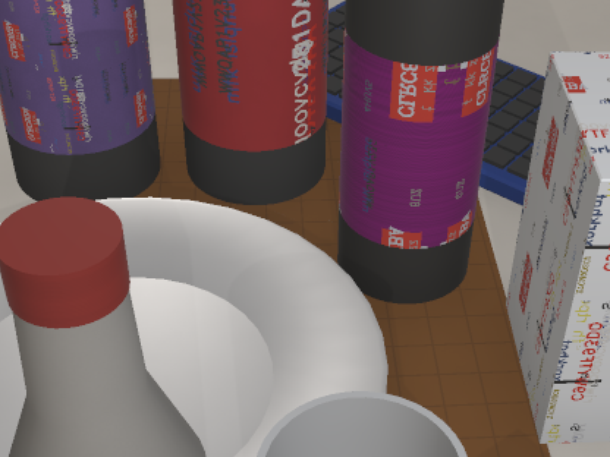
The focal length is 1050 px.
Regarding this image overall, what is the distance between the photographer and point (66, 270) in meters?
0.249

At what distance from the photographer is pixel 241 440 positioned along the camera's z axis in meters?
0.499

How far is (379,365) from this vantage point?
52.0 cm

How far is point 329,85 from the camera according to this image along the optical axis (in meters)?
0.725

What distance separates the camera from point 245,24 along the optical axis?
1.873 ft

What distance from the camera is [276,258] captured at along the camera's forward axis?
588 mm

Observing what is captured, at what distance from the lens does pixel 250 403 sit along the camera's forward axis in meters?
0.517

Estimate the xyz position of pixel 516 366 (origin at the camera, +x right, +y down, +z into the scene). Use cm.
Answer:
(11.1, 7.2, 54.1)

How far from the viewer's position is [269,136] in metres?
0.617

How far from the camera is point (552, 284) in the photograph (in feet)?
1.560
